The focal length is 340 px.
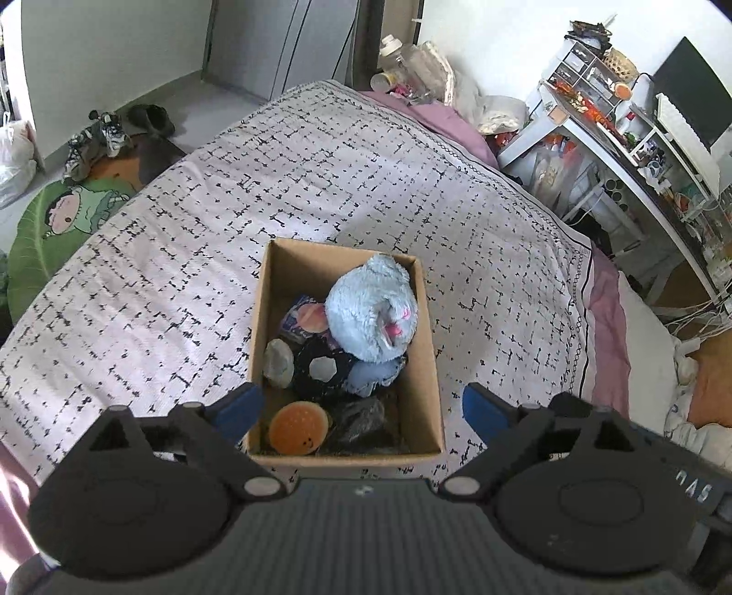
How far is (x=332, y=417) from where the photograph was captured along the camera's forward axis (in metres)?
0.303

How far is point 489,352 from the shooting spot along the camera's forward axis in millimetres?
425

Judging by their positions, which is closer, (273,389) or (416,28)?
(273,389)

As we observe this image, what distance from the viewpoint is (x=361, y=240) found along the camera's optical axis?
45.1 cm

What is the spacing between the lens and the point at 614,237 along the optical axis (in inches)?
40.52

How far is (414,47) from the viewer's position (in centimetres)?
70.9

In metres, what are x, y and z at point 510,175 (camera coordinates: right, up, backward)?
(0.567, 0.496, -1.147)

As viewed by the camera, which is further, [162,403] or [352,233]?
[352,233]

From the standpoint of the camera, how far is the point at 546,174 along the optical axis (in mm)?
911

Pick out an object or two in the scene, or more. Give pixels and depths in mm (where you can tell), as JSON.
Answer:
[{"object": "black-and-white ball", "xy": [320, 371], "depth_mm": 315}, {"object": "brown cardboard box", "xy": [428, 366], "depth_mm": 290}, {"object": "orange burger toy", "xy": [298, 428], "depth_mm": 284}, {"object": "cluttered white desk", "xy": [641, 151]}, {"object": "light blue plush", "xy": [366, 320], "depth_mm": 289}, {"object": "grey stone-like toy", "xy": [278, 364], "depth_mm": 308}]

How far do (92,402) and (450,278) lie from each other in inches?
18.24

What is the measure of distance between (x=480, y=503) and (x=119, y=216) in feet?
1.522

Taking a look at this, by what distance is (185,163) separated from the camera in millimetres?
418

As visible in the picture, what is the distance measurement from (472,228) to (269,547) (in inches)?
22.32

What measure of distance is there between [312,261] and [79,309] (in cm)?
27.0

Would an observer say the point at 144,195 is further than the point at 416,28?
No

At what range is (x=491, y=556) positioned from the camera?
0.040 meters

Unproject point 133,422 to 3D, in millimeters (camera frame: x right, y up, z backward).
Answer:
(-62, -32, -73)
